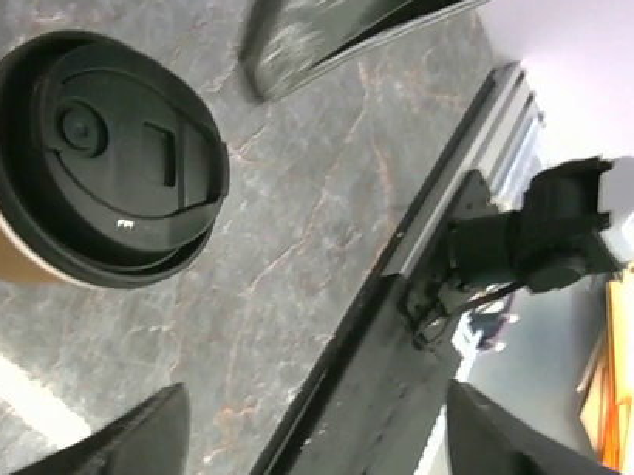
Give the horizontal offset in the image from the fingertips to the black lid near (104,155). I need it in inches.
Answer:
Left 2.7 in
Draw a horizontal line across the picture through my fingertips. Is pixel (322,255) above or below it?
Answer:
Above
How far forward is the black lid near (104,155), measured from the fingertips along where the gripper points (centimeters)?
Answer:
8.3 cm
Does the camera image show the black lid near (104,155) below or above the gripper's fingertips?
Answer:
Above
